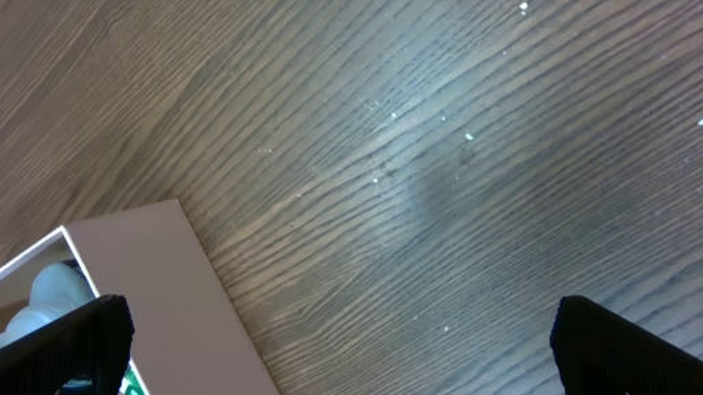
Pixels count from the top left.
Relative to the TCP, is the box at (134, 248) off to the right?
Nope.
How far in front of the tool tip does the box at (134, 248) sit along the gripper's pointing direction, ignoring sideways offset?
About 170 mm.
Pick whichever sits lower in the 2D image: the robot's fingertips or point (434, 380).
Point (434, 380).
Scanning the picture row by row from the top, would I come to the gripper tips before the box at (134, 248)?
Nope.
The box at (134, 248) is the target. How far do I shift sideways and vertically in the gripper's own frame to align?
135 mm left and 105 mm down.
